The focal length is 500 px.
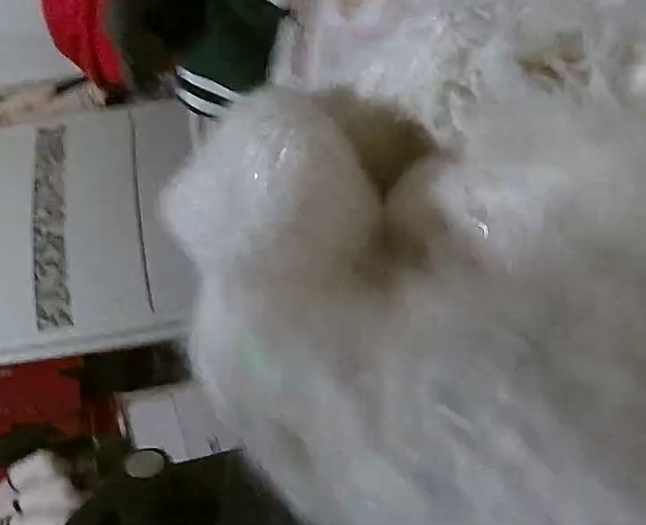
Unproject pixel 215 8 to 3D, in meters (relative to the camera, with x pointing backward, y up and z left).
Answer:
(-0.302, 0.162, 0.080)

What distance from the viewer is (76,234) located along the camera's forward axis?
1671 millimetres

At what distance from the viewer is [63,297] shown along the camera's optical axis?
155.5cm

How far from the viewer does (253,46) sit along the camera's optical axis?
1.063 feet

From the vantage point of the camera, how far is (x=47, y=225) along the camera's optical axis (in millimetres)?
1660

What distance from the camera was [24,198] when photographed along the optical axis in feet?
5.520

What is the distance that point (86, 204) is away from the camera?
1732 mm

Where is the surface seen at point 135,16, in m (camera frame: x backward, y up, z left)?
(-0.299, 0.157, 0.137)

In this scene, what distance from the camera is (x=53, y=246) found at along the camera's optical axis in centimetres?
162.9

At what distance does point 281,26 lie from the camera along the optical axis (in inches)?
12.43

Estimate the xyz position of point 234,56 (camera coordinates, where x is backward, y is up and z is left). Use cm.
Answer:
(-33.3, 14.0, 6.8)

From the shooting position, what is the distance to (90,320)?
5.080 feet
